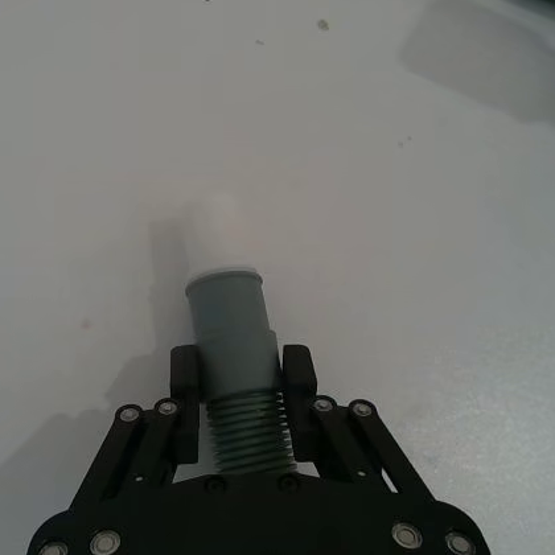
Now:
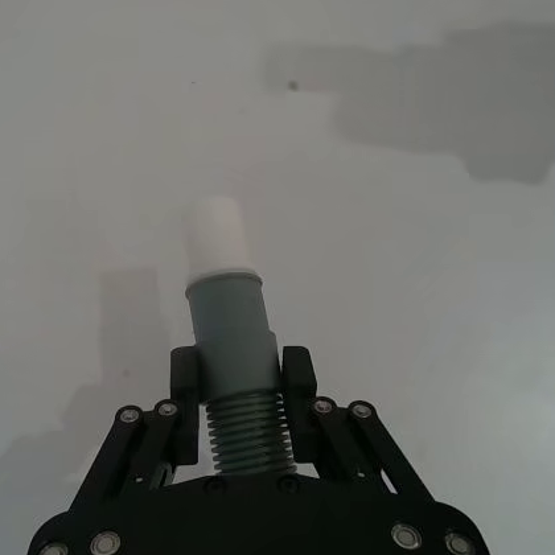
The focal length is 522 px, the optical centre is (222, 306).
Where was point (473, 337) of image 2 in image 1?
[493, 315]
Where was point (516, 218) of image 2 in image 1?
[542, 195]
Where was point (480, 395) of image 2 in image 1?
[498, 378]
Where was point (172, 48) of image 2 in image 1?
out of view
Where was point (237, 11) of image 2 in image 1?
out of view
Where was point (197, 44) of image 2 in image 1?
out of view
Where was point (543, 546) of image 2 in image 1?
out of view
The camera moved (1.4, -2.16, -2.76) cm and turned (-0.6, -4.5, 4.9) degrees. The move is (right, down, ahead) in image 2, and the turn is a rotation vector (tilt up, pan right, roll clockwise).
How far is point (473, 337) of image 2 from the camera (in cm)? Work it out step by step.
Same point in image 1: (493, 315)
Lens distortion: small
With the camera's turn undone = (493, 315) rotated by (0.6, 4.5, -4.9) degrees = (547, 284)
Parallax in x = 547 − 473 = 74 px
Pixels from centre = 547 − 222 = 325 px
Depth = (focal length × move right − pixels from centre × move ahead) ÷ parallax = (522 × 1.4 − 325 × (-2.76)) ÷ 74 = (730.8 − (-897)) ÷ 74 = 1627.8 ÷ 74 = 22.0 cm
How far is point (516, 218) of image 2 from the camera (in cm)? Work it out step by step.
Same point in image 1: (542, 195)
Lens distortion: small
With the camera's turn undone = (542, 195) rotated by (0.6, 4.5, -4.9) degrees = (591, 153)
Parallax in x = 591 − 516 = 75 px
Pixels from centre = 591 − 222 = 369 px
Depth = (focal length × move right − pixels from centre × move ahead) ÷ parallax = (522 × 1.4 − 369 × (-2.76)) ÷ 75 = (730.8 − (-1018.44)) ÷ 75 = 1749.24 ÷ 75 = 23.3 cm
